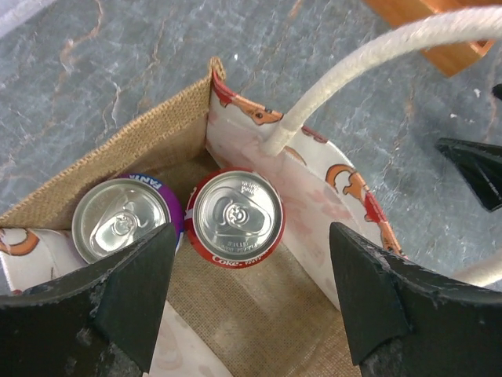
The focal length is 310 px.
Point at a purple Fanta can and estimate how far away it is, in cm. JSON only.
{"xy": [126, 228], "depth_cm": 17.2}
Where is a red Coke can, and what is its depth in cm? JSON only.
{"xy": [237, 216], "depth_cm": 18.0}
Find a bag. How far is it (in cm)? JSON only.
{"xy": [142, 133], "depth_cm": 15.3}
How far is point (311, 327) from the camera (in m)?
0.290
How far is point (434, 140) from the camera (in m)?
0.342
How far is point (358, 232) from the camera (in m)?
0.186
